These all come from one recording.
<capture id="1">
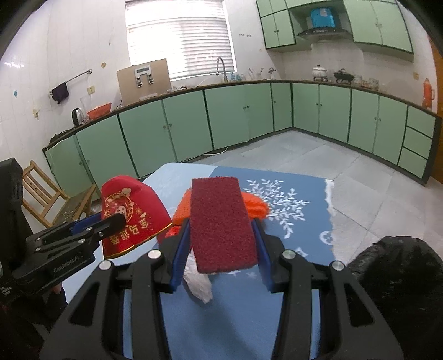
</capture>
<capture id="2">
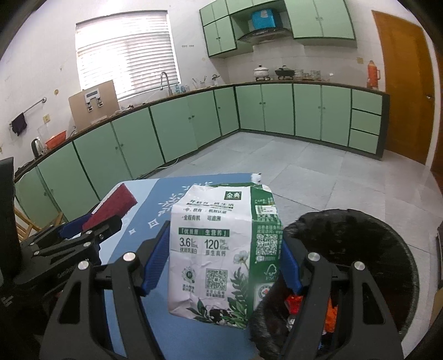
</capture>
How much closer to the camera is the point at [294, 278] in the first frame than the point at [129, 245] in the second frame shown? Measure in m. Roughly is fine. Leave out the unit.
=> 0.28
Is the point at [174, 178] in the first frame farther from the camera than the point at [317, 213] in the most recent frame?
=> Yes.
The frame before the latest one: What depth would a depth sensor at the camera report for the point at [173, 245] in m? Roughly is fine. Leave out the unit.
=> 0.08
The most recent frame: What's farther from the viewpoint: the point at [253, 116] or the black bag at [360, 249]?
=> point at [253, 116]
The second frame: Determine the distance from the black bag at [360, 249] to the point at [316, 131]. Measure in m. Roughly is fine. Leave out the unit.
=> 1.83
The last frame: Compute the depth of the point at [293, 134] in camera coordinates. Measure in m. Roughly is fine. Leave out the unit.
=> 1.97
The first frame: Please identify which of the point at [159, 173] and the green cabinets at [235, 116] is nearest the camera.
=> point at [159, 173]
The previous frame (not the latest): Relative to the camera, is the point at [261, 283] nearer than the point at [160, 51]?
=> Yes.
